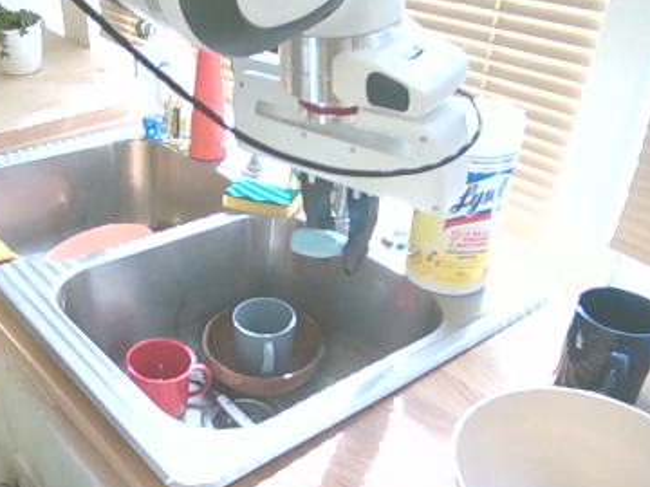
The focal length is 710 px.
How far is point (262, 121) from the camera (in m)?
0.57
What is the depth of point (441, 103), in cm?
46.5
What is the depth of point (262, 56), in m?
0.55
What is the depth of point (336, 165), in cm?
54.2
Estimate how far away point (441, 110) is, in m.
0.46
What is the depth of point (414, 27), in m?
0.47
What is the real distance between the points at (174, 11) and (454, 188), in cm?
22.4
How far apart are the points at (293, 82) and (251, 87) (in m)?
0.07
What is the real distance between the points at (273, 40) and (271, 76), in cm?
12.8
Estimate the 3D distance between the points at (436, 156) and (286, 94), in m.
0.13
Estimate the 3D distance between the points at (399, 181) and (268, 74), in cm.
12.9
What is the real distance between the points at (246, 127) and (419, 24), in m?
0.16
